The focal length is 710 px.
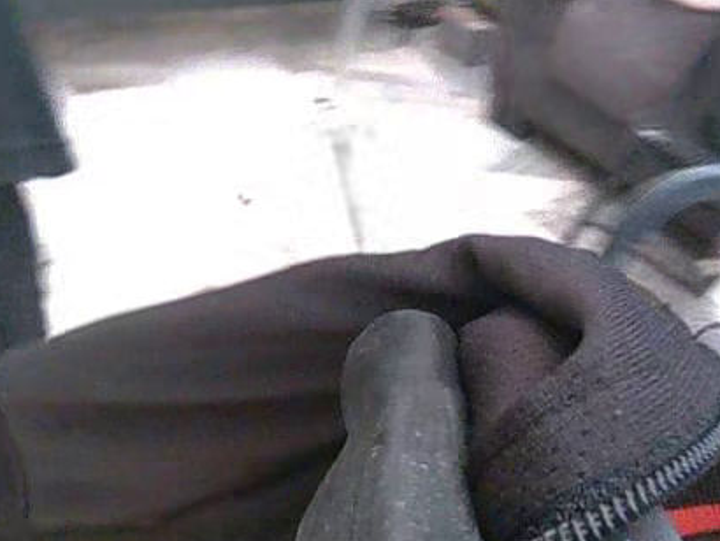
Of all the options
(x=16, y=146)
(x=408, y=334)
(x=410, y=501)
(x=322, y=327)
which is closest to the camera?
(x=410, y=501)

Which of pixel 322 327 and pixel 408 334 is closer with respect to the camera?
pixel 408 334

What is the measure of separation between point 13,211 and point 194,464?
59.8 cm

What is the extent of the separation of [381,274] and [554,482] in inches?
2.27

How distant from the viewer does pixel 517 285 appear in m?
0.088

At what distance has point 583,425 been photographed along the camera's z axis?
0.192 feet

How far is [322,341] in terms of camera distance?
0.374ft

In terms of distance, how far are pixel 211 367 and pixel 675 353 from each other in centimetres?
8.1

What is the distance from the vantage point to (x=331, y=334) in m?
0.113

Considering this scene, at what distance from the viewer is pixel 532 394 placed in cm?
6.3

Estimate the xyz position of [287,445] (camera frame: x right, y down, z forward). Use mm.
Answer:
(-13, 31, 123)

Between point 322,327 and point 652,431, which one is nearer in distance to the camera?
point 652,431

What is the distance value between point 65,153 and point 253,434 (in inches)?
22.28

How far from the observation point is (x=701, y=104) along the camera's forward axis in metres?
0.995

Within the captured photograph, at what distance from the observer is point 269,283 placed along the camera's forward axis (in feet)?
0.409

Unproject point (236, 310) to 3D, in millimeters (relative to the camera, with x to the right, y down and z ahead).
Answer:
(-20, 7, 118)

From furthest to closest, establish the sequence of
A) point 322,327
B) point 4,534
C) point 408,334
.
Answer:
point 4,534, point 322,327, point 408,334

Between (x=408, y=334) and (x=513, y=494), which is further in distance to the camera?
(x=408, y=334)

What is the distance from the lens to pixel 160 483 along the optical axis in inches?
5.47

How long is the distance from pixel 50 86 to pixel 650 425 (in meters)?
0.623

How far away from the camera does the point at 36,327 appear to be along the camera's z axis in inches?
29.14

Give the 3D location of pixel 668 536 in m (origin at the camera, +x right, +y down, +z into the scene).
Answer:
(0.026, 0.022, 0.055)

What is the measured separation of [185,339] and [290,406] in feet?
0.070
